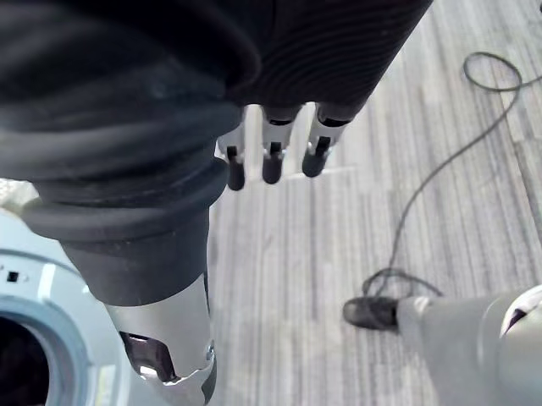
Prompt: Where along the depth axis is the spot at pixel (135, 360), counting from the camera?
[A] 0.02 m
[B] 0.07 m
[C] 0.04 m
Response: B

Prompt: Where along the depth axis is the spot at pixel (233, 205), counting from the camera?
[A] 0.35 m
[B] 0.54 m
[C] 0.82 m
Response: C

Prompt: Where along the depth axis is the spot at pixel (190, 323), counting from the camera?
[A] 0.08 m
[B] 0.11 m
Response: A

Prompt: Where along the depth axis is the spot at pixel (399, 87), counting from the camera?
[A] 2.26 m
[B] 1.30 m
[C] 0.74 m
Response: C

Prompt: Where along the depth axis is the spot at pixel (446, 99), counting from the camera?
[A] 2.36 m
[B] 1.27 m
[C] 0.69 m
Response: C

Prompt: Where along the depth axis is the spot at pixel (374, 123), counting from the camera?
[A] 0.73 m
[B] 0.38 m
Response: A

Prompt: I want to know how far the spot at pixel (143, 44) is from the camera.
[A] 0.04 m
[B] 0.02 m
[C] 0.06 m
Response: A

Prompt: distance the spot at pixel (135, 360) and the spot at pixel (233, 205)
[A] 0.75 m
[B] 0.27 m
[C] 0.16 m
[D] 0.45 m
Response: A

